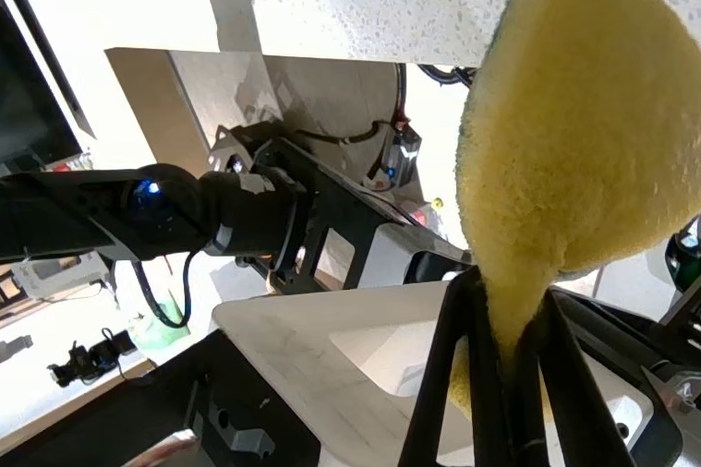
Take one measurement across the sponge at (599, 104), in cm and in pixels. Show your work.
True size ≈ 5.4 cm
Opposite edges: (460, 216), (689, 33)
Size in the image = sqrt((689 - 460)^2 + (216 - 33)^2) = 293 px
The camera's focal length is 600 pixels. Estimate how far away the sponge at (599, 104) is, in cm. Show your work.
Depth = focal length * true size / size in the image = 600 * 5.4 / 293 = 11.1 cm
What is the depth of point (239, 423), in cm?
26.1
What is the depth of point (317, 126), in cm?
215.3
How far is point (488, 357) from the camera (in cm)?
10.1
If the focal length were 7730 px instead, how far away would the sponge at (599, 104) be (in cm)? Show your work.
Depth = focal length * true size / size in the image = 7730 * 5.4 / 293 = 142.5 cm
